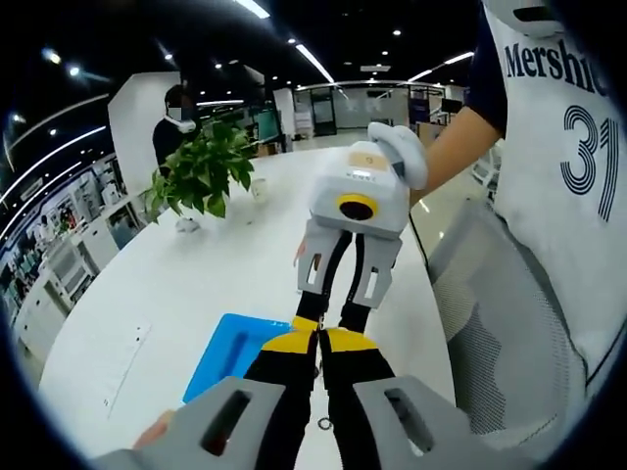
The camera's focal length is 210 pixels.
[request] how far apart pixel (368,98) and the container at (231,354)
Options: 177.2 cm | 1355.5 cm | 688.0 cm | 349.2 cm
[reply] 688.0 cm
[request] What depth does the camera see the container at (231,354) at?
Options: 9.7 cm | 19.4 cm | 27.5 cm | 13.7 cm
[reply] 27.5 cm
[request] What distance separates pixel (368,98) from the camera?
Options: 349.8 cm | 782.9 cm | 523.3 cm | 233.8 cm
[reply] 523.3 cm
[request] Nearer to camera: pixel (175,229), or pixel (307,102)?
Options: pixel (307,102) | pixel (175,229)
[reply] pixel (175,229)
